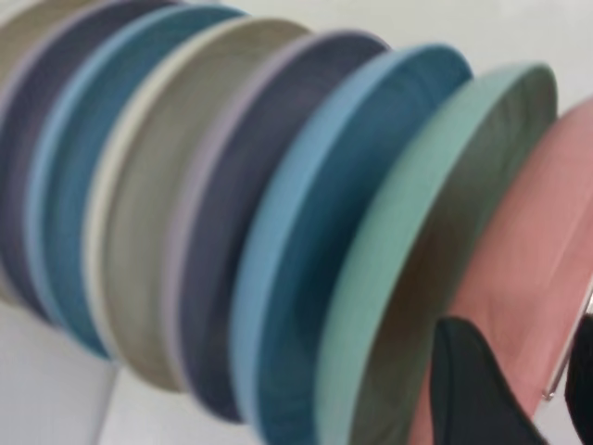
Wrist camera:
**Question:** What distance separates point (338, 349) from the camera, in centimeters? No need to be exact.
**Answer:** 18 centimeters

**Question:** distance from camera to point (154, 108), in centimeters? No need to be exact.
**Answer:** 24 centimeters

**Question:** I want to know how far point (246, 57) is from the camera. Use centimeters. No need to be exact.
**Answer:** 27 centimeters

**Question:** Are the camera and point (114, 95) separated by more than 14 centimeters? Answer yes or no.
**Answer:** yes

